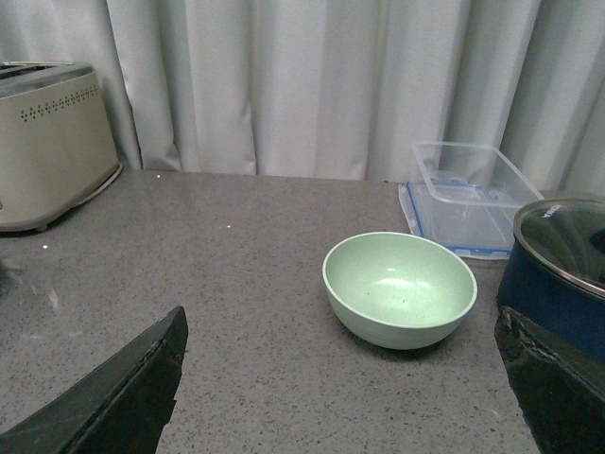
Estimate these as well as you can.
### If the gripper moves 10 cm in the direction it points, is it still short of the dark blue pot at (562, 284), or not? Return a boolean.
true

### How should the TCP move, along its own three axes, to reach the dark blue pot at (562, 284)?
19.4 cm right; 11.1 cm down; 15.6 cm forward

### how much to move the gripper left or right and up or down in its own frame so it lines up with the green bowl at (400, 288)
9.3 cm right; 17.9 cm down

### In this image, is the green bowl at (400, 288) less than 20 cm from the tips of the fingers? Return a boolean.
false

